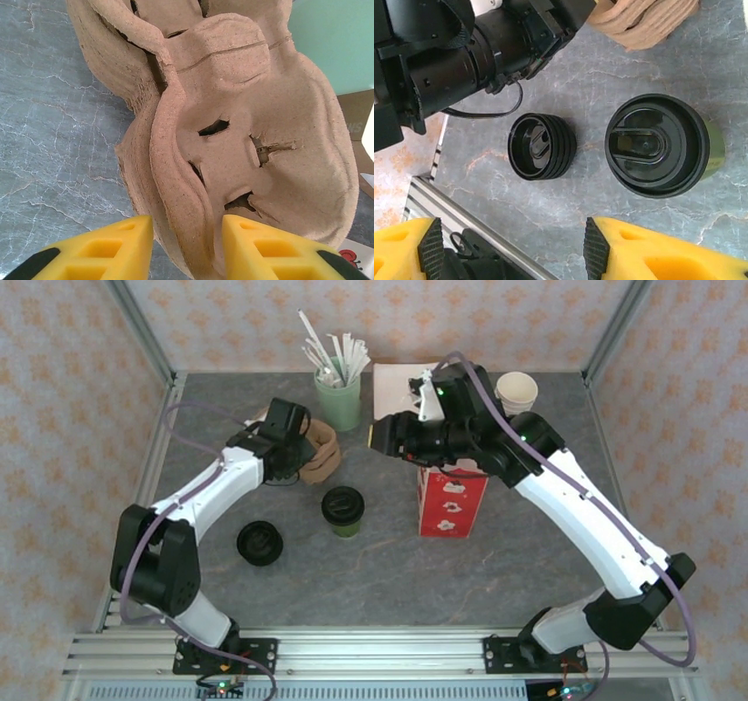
- left or right for the black lid located at (657, 146)
(A) right (B) left
- A
- How far forward must the end effector still travel before its fingertips draw even with the black lid located at (657, 146)?
(A) 6.9 inches (B) 4.6 inches
- A
